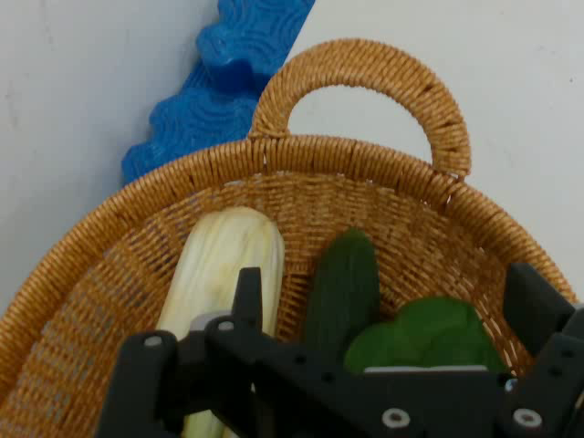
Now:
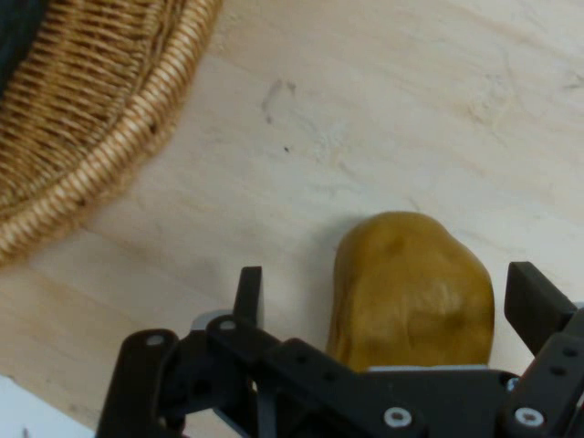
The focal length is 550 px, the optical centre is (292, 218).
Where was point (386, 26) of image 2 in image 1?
out of view
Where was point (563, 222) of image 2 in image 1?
out of view
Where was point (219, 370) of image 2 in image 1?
moved
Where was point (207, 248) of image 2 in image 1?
out of view
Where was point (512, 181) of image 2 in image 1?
out of view
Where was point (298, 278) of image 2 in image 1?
out of view
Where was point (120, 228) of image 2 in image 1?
out of view
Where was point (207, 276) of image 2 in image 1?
out of view
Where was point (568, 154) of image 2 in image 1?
out of view
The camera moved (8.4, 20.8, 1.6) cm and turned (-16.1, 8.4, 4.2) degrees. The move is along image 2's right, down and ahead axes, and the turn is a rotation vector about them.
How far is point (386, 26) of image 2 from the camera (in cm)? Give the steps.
In image 1: out of view, so can't triangulate
Depth ≈ 27.0 cm
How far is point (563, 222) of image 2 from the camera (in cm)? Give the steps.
In image 1: out of view, so can't triangulate
Depth ≈ 24.8 cm
